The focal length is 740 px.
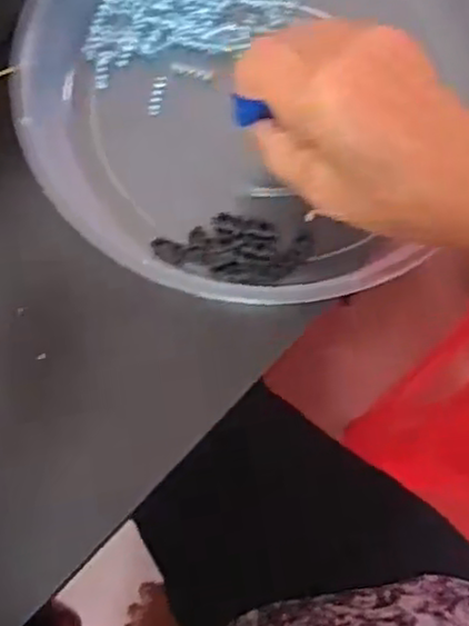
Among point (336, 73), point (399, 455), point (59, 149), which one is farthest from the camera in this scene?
point (399, 455)

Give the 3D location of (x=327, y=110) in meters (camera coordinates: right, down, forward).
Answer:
(0.033, -0.072, 0.257)

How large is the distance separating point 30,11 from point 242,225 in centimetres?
14.4

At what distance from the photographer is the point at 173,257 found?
13.53 inches

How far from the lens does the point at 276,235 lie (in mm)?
346

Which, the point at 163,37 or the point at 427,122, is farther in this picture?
the point at 163,37

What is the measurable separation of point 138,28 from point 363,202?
0.592 feet

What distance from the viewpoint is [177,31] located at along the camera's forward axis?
37.7 cm

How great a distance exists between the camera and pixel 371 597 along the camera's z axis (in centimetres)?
40.8

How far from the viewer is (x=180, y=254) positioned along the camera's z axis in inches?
13.55

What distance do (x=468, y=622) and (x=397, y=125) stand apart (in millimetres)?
267

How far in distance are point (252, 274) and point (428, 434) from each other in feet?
1.199

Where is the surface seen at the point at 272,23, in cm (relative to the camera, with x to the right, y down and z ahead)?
(2.0, -15.1, 37.6)

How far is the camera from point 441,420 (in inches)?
25.31

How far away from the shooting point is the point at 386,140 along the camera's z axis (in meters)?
0.254

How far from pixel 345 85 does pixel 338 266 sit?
0.387 feet

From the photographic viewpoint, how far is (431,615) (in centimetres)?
38.9

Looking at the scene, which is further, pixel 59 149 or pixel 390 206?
pixel 59 149

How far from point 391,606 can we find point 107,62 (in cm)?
32.2

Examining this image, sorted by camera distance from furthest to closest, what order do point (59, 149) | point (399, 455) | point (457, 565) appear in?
point (399, 455) → point (457, 565) → point (59, 149)

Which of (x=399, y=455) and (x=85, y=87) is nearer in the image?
(x=85, y=87)

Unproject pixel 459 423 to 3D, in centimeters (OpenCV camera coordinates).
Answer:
(19.2, 9.3, 62.6)

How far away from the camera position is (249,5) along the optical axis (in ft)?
1.242
